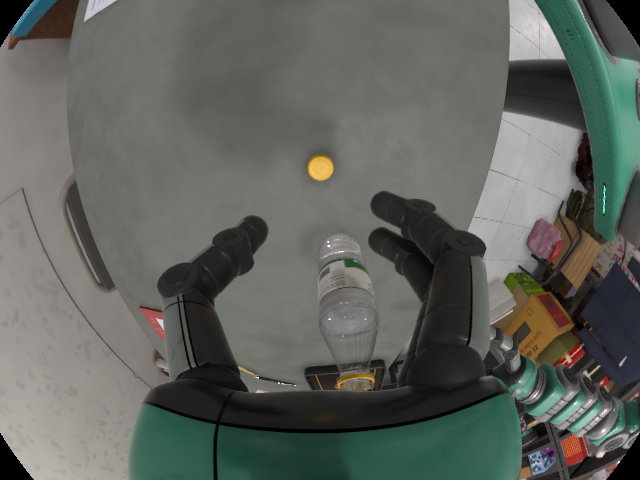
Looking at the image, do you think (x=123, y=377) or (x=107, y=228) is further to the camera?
(x=123, y=377)

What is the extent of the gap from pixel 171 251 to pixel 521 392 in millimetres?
597

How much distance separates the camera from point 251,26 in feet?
0.548

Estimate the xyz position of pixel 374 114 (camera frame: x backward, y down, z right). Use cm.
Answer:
(-23.1, -14.7, 6.4)

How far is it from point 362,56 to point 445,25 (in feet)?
0.422

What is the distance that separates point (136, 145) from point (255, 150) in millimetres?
194

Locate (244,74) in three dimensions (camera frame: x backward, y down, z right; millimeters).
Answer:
(-201, -192, -87)

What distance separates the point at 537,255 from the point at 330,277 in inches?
72.44

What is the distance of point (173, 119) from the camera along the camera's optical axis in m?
0.221

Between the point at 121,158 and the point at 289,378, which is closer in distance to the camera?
the point at 121,158

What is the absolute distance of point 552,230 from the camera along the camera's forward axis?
0.975 meters

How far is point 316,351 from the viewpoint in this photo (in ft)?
1.613

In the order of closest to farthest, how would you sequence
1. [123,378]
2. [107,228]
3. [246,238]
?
1. [246,238]
2. [107,228]
3. [123,378]

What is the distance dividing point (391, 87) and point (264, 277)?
333 mm

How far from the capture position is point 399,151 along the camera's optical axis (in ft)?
0.835

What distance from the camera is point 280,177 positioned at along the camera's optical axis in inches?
10.75

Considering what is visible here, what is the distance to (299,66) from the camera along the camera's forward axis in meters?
0.200

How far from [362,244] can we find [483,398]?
308 millimetres

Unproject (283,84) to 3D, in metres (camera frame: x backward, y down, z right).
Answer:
(-0.211, -0.177, -0.041)

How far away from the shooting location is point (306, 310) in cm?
40.7

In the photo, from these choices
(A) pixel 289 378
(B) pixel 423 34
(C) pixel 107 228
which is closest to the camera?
(B) pixel 423 34

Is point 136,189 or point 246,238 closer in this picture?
point 246,238

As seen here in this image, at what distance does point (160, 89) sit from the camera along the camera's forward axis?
196 millimetres
